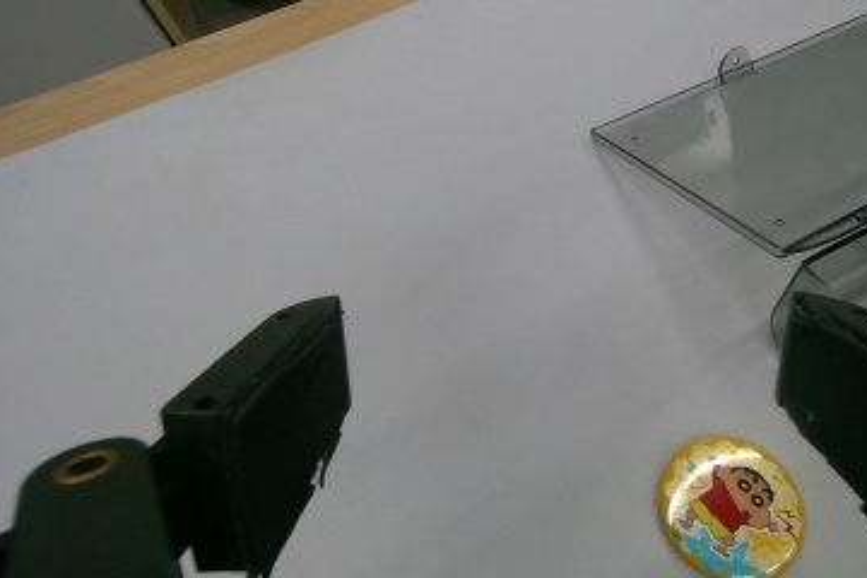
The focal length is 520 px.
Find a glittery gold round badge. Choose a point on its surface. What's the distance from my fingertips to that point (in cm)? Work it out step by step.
Where the fingertips would meet: at (550, 323), depth ≈ 11.4 cm
Glittery gold round badge: at (730, 502), depth ≈ 16.4 cm
Ahead = object depth − fingertip depth = 16.4 − 11.4 = 5.0 cm
Right of the fingertips ≈ 6.1 cm
Down from the fingertips ≈ 6.0 cm
Total distance = √(ahead² + right² + down²) = √(5.0² + 6.1² + 6.0²) = 9.9 cm
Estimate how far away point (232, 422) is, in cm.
6.1
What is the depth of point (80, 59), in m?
1.07
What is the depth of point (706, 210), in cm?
23.1
